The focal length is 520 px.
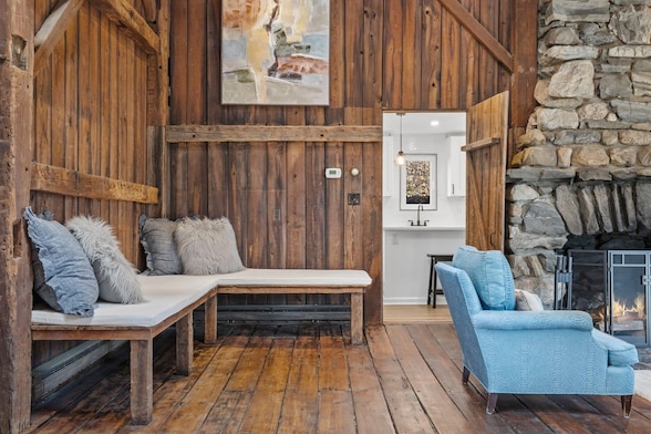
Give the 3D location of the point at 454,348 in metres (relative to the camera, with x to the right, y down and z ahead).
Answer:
(1.00, 1.02, 4.04)

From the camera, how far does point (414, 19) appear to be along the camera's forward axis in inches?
189

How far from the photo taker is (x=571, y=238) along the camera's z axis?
4634mm

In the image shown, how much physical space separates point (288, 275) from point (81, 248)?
1.90 metres

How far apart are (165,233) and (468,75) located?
10.1ft

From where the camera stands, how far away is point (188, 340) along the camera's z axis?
329 cm

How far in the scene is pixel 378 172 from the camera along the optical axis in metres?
4.83

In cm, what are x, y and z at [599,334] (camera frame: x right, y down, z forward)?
(149, 64, 282)

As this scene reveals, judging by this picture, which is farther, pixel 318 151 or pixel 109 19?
pixel 318 151

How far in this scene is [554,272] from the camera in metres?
4.33

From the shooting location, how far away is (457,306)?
2850mm

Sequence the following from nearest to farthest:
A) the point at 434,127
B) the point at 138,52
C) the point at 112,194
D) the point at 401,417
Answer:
the point at 401,417 → the point at 112,194 → the point at 138,52 → the point at 434,127

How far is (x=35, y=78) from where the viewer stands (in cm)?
283

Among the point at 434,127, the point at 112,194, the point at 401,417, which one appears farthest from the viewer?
the point at 434,127

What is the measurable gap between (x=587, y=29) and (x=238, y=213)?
11.1 feet

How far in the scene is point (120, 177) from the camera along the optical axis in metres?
4.03

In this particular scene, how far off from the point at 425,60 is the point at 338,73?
32.4 inches

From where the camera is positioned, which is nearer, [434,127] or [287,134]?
[287,134]

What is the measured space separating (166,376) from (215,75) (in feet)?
9.07

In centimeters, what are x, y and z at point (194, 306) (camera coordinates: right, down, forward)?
(-83, 57, 332)

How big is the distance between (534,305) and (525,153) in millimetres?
1915

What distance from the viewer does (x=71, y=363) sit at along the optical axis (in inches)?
126
